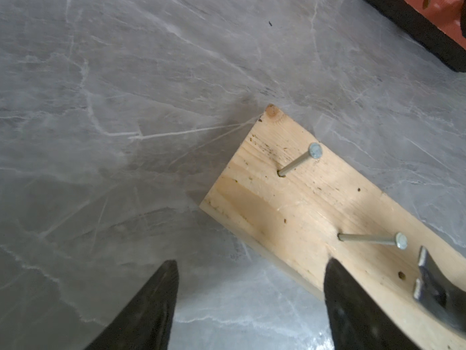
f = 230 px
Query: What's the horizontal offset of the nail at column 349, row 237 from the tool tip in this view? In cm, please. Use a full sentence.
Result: Taken left-right from the claw, the nail at column 349, row 237 is located 6.1 cm to the right.
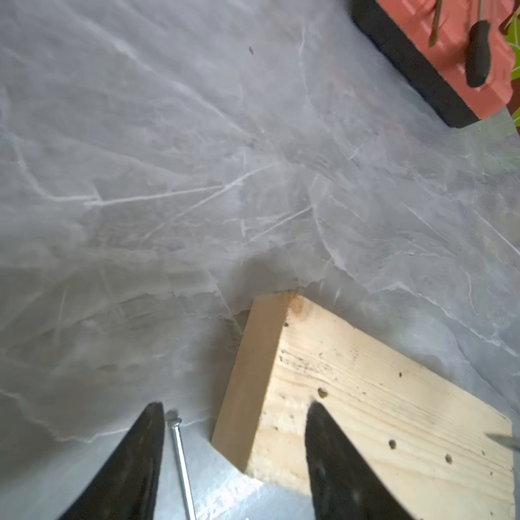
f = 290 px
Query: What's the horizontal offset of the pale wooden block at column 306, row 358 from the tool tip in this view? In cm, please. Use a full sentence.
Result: Taken left-right from the claw, the pale wooden block at column 306, row 358 is located 3.6 cm to the right.
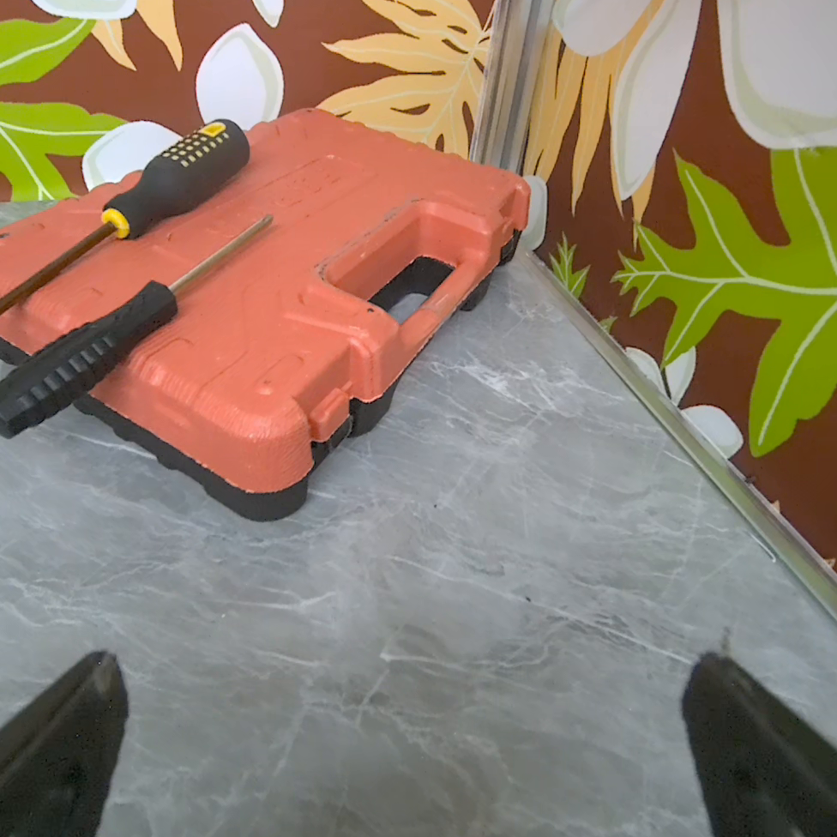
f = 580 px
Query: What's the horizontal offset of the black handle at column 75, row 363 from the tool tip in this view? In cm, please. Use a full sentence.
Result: Taken left-right from the claw, the black handle at column 75, row 363 is located 11.1 cm to the left.
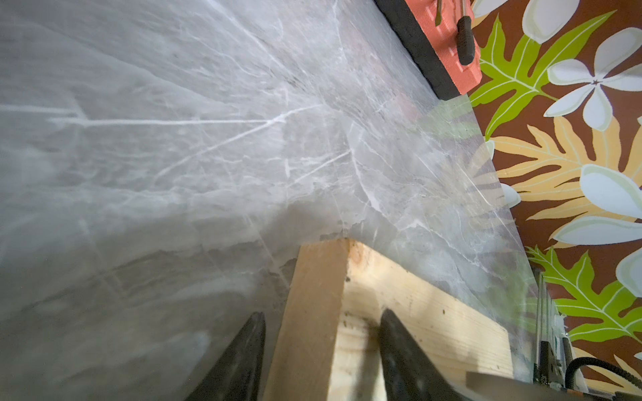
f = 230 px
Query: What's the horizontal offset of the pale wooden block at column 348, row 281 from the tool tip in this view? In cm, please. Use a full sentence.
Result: Taken left-right from the claw, the pale wooden block at column 348, row 281 is located 1.2 cm to the right.
